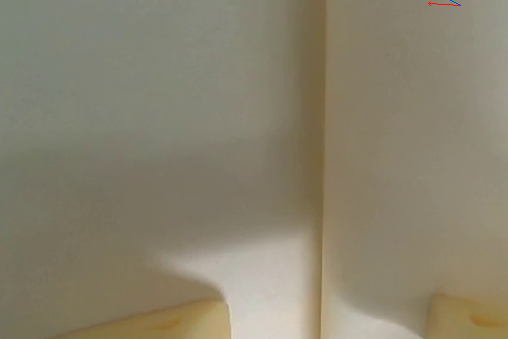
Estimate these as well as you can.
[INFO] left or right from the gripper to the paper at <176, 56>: Left
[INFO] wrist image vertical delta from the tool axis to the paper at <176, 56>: Up 0.05 m
